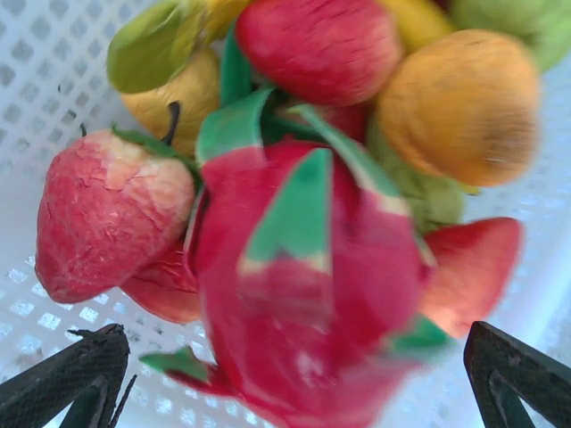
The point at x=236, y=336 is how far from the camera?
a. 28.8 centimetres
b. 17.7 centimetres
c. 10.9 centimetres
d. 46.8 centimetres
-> c
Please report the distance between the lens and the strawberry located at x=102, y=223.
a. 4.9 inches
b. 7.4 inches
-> a
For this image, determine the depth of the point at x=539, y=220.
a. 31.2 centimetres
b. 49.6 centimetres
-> a
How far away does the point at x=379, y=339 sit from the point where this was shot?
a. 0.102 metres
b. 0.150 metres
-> a
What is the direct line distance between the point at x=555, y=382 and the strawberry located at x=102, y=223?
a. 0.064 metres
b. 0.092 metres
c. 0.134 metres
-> c
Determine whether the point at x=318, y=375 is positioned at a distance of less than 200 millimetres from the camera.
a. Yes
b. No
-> a
